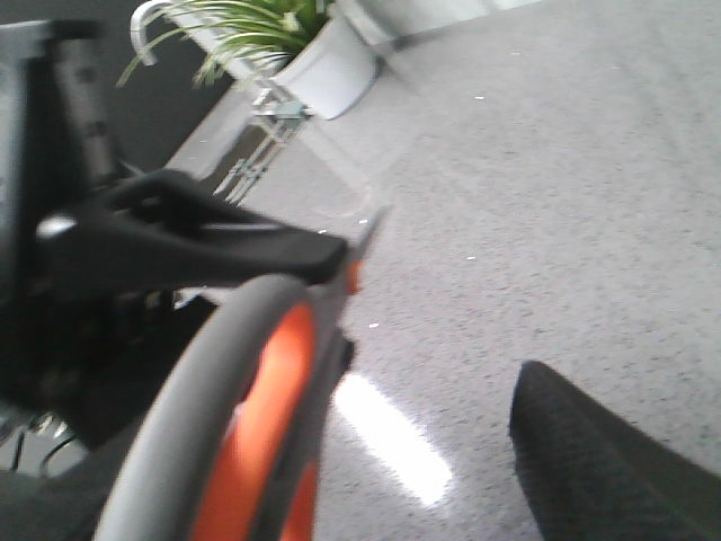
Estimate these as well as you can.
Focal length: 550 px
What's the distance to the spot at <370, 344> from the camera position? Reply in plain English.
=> The distance from the camera to the spot at <370, 344> is 503 millimeters.
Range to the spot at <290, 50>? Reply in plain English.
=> In camera coordinates, the spot at <290, 50> has a depth of 863 millimeters.
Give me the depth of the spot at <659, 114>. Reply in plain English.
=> In this image, the depth of the spot at <659, 114> is roughly 430 millimeters.
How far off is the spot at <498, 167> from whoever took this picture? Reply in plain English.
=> From the lens, the spot at <498, 167> is about 532 millimeters away.
